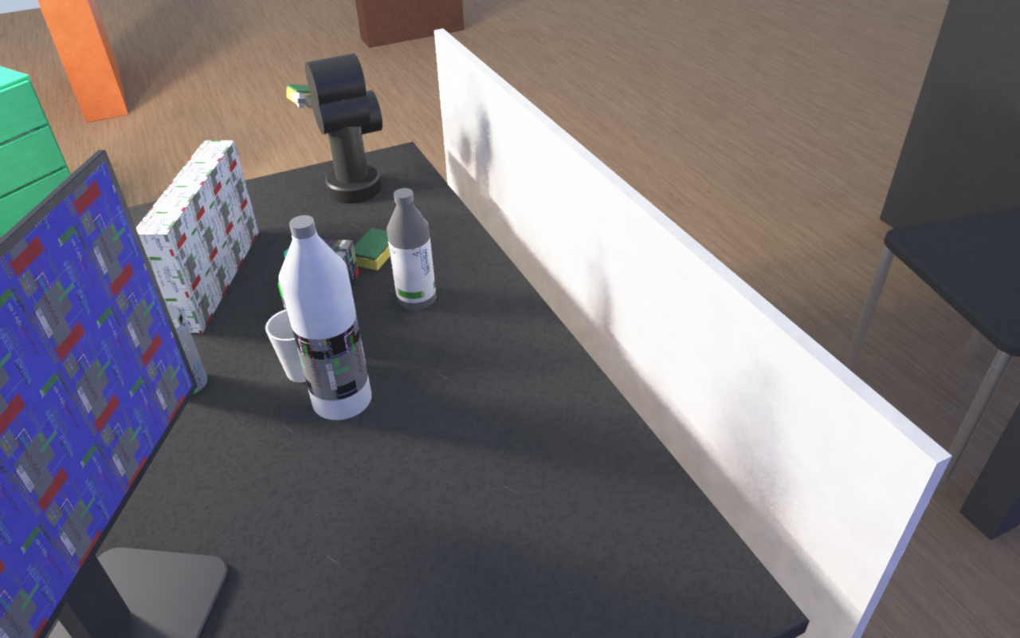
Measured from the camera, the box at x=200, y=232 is 4.2 feet away.
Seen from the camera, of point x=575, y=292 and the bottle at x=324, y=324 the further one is point x=575, y=292.
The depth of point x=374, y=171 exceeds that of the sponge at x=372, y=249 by 0.7 feet.
